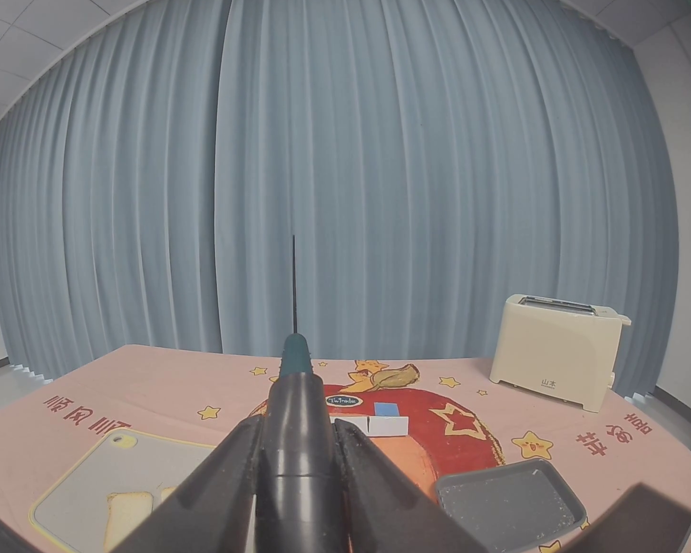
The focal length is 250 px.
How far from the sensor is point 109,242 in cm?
101.2

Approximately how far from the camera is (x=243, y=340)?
1.04m

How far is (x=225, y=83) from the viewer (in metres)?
0.89

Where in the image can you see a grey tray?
(510,504)

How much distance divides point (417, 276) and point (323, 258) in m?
0.40

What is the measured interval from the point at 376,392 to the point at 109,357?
0.67 meters

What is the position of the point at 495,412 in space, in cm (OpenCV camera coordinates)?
(25.5, 21.4, 34.8)

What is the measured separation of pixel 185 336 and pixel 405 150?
1.32m

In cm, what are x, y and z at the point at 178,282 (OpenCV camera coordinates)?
(-79.0, 1.7, 100.5)

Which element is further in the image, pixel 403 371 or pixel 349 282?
pixel 349 282

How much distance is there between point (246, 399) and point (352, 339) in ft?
2.39

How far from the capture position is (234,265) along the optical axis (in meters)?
1.00

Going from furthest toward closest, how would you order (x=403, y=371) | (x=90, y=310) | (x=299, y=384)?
(x=90, y=310), (x=403, y=371), (x=299, y=384)

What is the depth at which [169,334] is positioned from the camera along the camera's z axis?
1.05m

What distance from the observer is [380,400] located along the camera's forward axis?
0.40 m

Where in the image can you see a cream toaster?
(557,349)

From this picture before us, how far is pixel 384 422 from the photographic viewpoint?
307mm

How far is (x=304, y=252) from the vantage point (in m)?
1.02

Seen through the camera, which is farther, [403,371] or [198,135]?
[198,135]
